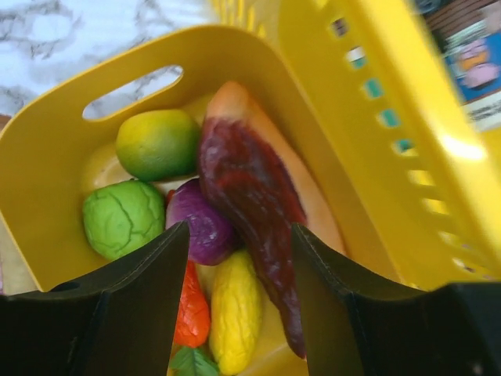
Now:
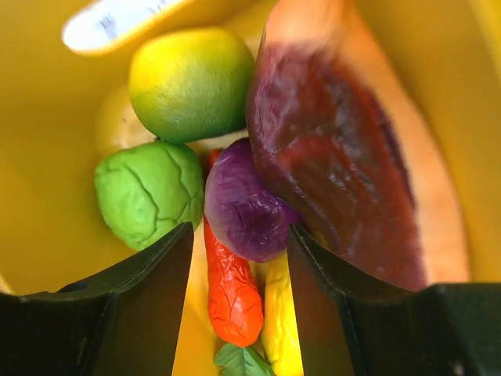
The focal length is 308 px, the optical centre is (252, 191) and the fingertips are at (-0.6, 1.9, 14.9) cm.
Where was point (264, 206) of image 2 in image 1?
[208, 218]
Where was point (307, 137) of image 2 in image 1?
[233, 171]
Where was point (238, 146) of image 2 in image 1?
[189, 183]
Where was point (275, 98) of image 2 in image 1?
[213, 147]
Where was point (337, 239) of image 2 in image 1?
[256, 238]
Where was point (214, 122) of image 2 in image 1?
[175, 164]
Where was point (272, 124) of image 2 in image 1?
[211, 163]
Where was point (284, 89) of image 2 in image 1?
[218, 142]
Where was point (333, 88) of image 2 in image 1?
[246, 143]
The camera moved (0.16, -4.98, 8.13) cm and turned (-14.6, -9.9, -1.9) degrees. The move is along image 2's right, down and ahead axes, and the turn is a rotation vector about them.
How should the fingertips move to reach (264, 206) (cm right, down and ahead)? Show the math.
Same point in image 1: (208, 218)
Lens distortion: small
With the camera's turn undone = (208, 218) rotated by (14.6, 9.9, 1.9) degrees = (262, 138)
Shift in y = 138 - 206 = -68 px
Pixels from centre = 138 - 191 = -53 px
Depth = (focal length * move down - pixels from centre * move ahead) / shift = (308 * (-4.98) - (-53) * 8.13) / (-68) = (-1533.84 - (-430.89)) / (-68) = -1102.95 / (-68) = 16.2 cm
Right of the camera = (x - centre x) * depth / focal length = (264 - 252) * 16.2 / 308 = 0.6 cm
Down from the camera = (y - centre y) * depth / focal length = (206 - 191) * 16.2 / 308 = 0.8 cm
From the fingertips = (right, down, depth) - fingertips = (0.6, 0.8, 16.2) - (-0.6, 1.9, 14.9) = (1.2, -1.1, 1.3) cm
Between the fingers? no
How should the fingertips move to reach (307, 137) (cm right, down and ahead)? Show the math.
Same point in image 1: (233, 171)
Lens distortion: small
With the camera's turn undone = (233, 171) rotated by (14.6, 9.9, 1.9) degrees = (289, 89)
Shift in y = 89 - 137 = -48 px
Pixels from centre = 89 - 191 = -102 px
Depth = (focal length * move down - pixels from centre * move ahead) / shift = (308 * (-4.98) - (-102) * 8.13) / (-48) = (-1533.84 - (-829.26)) / (-48) = -704.58 / (-48) = 14.7 cm
Right of the camera = (x - centre x) * depth / focal length = (307 - 252) * 14.7 / 308 = 2.6 cm
Down from the camera = (y - centre y) * depth / focal length = (137 - 191) * 14.7 / 308 = -2.6 cm
From the fingertips = (right, down, depth) - fingertips = (2.6, -2.6, 14.7) - (-0.6, 1.9, 14.9) = (3.2, -4.5, -0.2) cm
Between the fingers? no
